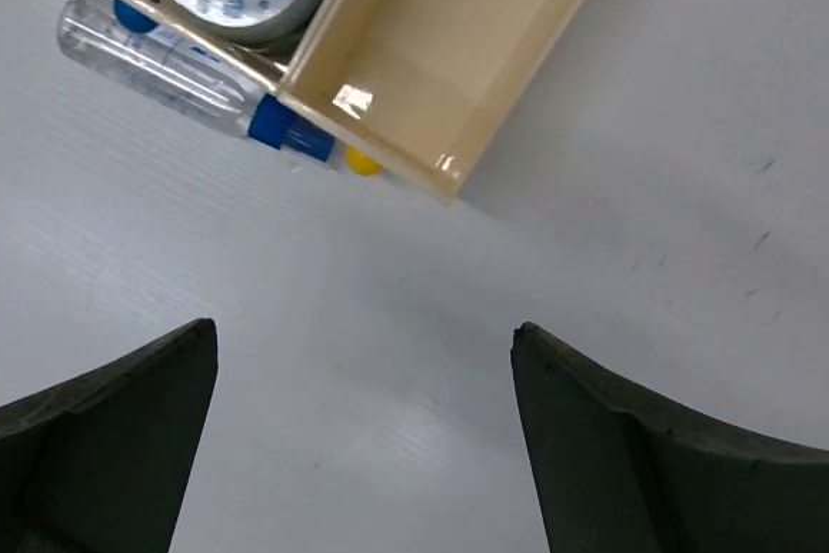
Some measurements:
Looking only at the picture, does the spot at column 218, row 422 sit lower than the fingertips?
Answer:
Yes.
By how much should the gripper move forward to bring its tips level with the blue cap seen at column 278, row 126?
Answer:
About 12 cm, forward only.
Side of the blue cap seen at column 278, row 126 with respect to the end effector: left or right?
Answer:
Easy: left.
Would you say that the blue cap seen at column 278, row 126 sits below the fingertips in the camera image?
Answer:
No.
